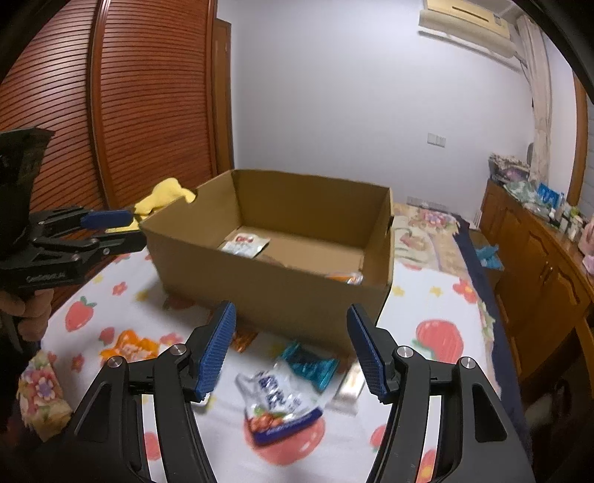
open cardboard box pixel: x=275, y=286
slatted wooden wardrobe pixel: x=141, y=104
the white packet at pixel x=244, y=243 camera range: 41.2 centimetres
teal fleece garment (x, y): Can't see any teal fleece garment
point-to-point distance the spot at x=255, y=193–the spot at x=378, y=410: 40.7 centimetres
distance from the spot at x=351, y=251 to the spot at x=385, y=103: 175.0 centimetres
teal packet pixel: x=310, y=364
